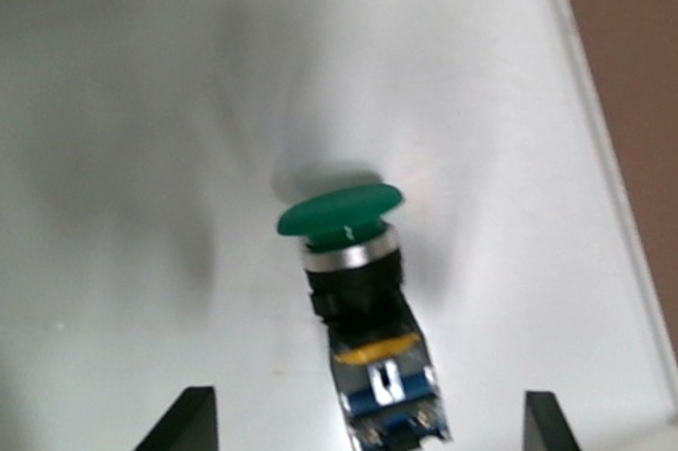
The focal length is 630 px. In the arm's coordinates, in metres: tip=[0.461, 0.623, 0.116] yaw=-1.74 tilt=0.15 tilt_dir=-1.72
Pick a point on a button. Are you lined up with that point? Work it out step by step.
Button: at (361, 327)
Going straight down, the gripper lands at: (364, 357)
Offset right in the image ≈ -0.001 m
Offset up in the image ≈ 0.009 m
Image right, in the arm's axes = (cos(yaw), sin(yaw)) = (cos(-1.74), sin(-1.74)) = (-0.168, -0.986)
Image up, in the arm's axes = (-sin(yaw), cos(yaw)) = (0.986, -0.168)
Move = offset right × image right + offset up × image up = -0.001 × (-0.168, -0.986) + 0.009 × (0.986, -0.168) = (0.009, -0.001) m
Target = tip + move = (0.461, 0.623) + (0.009, -0.001) = (0.470, 0.622) m
Length of the move = √(0.009² + (-0.001)²) = 0.009 m
Lined up (within 0.02 m)? 0.009 < 0.02, so yes
